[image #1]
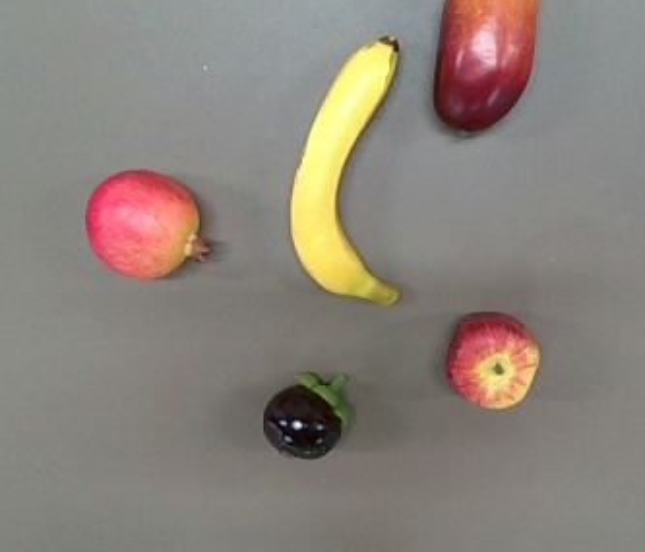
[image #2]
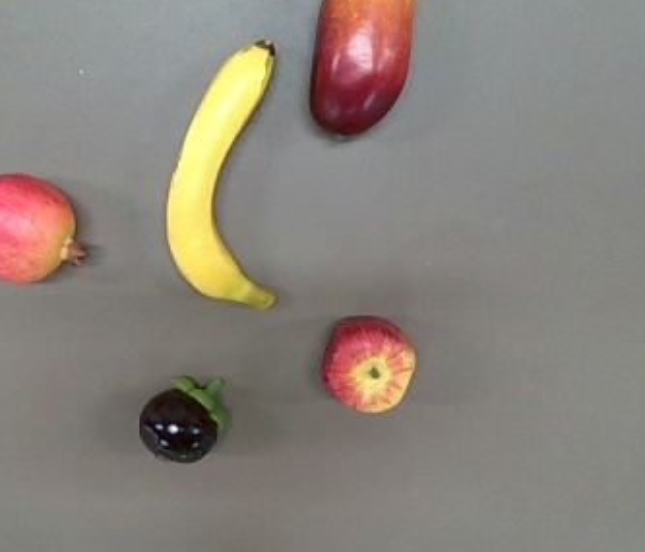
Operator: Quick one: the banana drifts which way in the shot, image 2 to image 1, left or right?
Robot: right
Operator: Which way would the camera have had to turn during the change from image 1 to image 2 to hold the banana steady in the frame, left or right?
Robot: left
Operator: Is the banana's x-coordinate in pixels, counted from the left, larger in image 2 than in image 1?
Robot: no
